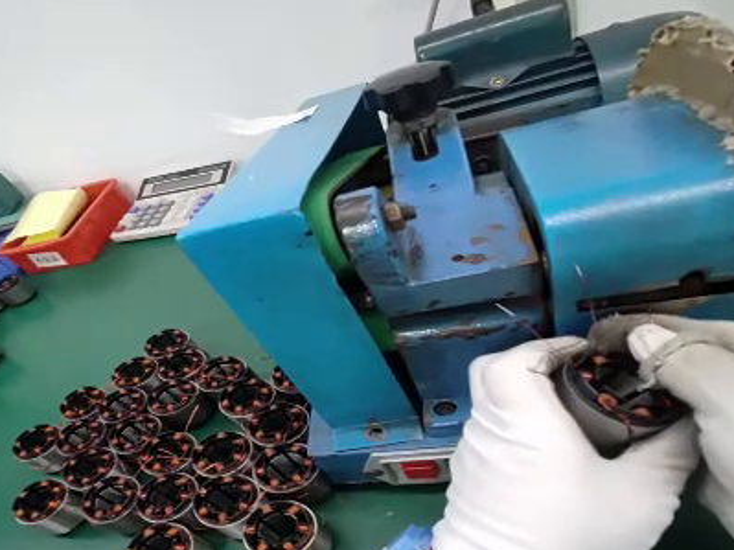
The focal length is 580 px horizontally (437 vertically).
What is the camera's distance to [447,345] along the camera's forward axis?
0.921 feet

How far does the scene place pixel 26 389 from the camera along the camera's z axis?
2.021 ft

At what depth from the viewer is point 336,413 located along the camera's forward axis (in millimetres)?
313

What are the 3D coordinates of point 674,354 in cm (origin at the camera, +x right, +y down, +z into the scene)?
(10.7, 3.9, 21.9)

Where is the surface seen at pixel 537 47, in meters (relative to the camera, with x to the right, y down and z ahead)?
(0.104, -0.187, 0.442)

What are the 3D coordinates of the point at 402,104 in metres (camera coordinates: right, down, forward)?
(0.015, -0.110, 0.328)

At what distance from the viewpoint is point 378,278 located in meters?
0.24

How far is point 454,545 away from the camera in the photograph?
0.21m

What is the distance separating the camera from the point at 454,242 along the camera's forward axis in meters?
0.26

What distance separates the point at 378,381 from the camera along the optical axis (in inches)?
11.30

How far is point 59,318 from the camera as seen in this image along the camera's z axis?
73.3 cm

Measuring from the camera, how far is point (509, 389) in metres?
0.21
